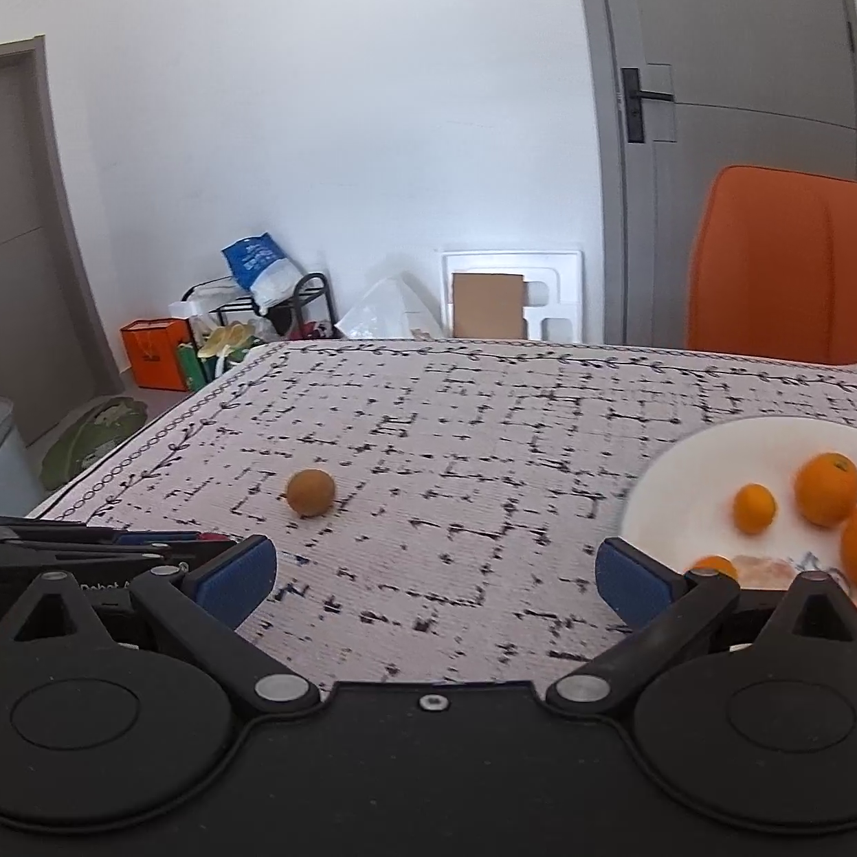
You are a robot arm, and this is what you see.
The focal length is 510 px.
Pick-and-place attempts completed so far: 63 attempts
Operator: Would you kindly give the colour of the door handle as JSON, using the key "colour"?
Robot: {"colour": "black"}
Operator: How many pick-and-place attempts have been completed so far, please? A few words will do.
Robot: 63 attempts
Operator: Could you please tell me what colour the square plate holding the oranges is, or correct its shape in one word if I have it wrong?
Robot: Round
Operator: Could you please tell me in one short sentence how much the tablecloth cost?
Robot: I can't tell the tablecloth's price from a photo.
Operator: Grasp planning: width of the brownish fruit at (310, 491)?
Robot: About 0.029 m
